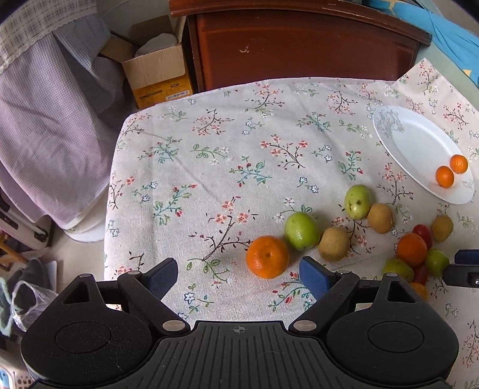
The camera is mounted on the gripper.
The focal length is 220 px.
<question>Given the white plate and the large orange mandarin seen at (266, 254), return the one farther from the camera.</question>
<answer>The white plate.</answer>
<question>The large orange mandarin seen at (266, 254) less wide than 2 in?</question>
<answer>Yes.</answer>
